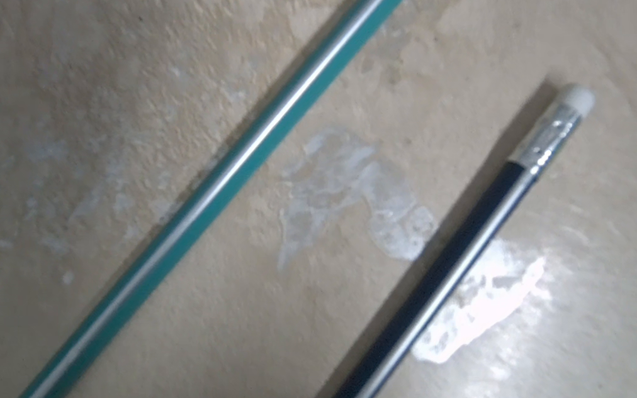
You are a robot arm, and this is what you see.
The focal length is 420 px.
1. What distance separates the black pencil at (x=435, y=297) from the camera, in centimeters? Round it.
approximately 8 cm
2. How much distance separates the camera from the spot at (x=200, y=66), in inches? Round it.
approximately 3 in
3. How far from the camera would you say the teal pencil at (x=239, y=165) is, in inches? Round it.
approximately 3 in
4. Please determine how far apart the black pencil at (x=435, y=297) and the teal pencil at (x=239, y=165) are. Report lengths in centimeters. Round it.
approximately 5 cm
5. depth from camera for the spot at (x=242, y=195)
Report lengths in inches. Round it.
approximately 3 in
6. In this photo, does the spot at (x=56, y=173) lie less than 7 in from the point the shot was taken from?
yes
